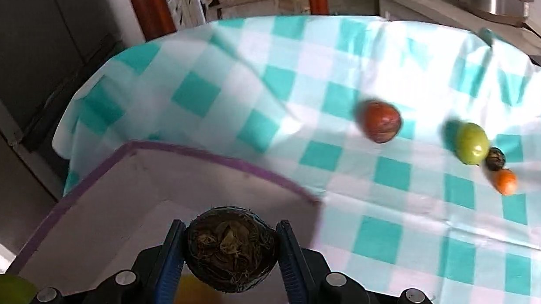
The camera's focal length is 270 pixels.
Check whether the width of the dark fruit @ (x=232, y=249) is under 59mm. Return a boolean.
true
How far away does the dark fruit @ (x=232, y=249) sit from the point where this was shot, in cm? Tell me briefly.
The dark fruit @ (x=232, y=249) is at a depth of 10.4cm.
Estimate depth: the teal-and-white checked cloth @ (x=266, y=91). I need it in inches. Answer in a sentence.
The z-distance from the camera to the teal-and-white checked cloth @ (x=266, y=91) is 17.0in.
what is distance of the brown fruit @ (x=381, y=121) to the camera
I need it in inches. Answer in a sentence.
The camera sees the brown fruit @ (x=381, y=121) at a depth of 13.9in.
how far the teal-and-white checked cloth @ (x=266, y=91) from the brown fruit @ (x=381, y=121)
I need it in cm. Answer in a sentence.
In the real scene, the teal-and-white checked cloth @ (x=266, y=91) and the brown fruit @ (x=381, y=121) are separated by 18.9cm, point to point.
